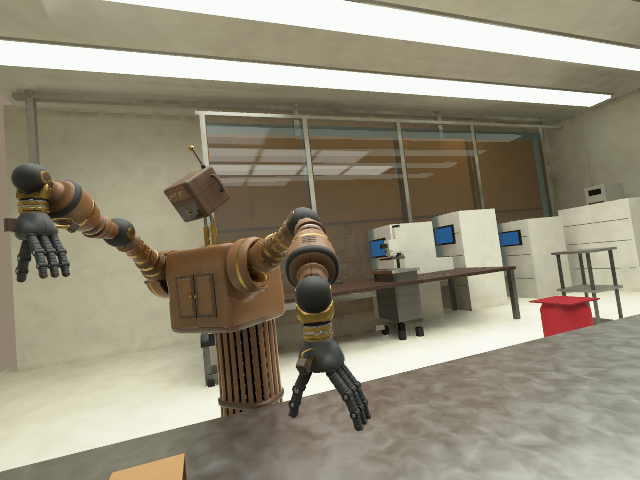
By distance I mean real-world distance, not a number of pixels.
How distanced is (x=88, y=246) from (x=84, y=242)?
90 mm

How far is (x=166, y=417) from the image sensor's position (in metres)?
2.91

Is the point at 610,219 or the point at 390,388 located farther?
the point at 610,219

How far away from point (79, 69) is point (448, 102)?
6498 mm

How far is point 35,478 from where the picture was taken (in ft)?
2.48

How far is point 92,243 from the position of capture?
5.79 meters

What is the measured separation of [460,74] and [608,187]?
432.8 cm

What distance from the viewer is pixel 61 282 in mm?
5593

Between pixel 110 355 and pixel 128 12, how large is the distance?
5.03 meters

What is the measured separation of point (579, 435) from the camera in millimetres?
690

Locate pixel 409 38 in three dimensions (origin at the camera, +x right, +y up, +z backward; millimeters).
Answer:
(1249, 2813, -4799)

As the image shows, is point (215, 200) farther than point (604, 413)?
Yes

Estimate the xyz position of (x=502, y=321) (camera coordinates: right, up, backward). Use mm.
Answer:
(2683, -1198, -5054)

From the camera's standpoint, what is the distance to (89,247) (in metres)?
5.77

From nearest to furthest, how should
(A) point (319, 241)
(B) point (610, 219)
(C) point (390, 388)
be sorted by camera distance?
1. (A) point (319, 241)
2. (C) point (390, 388)
3. (B) point (610, 219)

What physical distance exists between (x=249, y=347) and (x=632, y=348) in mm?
1374

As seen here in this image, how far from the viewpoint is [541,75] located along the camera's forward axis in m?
6.46

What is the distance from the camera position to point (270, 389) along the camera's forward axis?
4.710 feet

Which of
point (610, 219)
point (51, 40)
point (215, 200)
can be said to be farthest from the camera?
point (610, 219)

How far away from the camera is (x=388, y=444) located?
735 mm

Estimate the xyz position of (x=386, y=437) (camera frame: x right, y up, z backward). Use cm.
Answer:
(14.8, -43.9, -76.4)

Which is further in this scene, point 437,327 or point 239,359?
point 437,327

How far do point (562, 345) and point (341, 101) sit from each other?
617.7cm
